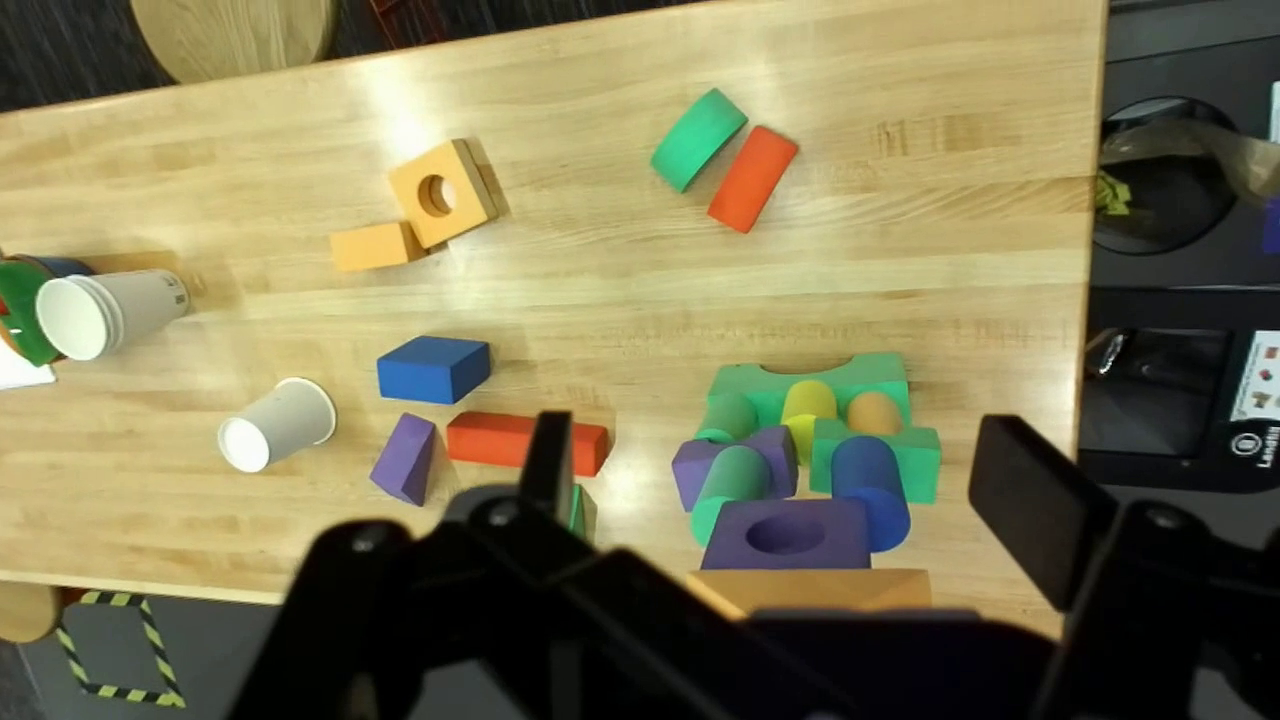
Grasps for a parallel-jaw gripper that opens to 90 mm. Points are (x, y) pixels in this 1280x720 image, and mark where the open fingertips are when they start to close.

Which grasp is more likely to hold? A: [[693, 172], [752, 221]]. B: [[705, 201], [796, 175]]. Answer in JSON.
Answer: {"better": "B", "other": "blocked"}

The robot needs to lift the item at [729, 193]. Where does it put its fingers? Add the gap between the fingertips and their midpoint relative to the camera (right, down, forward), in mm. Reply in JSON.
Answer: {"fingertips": [[725, 166], [776, 200]], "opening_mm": 50, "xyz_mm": [89, -143, 593]}

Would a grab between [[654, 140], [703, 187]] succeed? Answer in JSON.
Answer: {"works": true}

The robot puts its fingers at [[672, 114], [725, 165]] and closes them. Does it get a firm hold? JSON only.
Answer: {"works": true}

